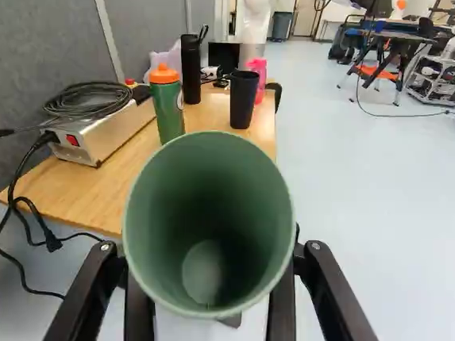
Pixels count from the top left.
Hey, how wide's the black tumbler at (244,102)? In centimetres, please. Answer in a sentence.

To fit around the black tumbler at (244,102), the fingers should spread 7.6 cm.

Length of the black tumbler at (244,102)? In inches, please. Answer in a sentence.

Tip to tip, the black tumbler at (244,102) measures about 7.0 in.

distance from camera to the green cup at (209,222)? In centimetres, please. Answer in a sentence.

From the lens, the green cup at (209,222) is about 18.0 cm away.

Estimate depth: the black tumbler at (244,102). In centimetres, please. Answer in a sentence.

From the lens, the black tumbler at (244,102) is about 56.8 cm away.

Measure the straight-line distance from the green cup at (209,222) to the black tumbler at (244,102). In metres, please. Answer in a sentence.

The black tumbler at (244,102) lies at a distance from the green cup at (209,222) of about 0.462 m.

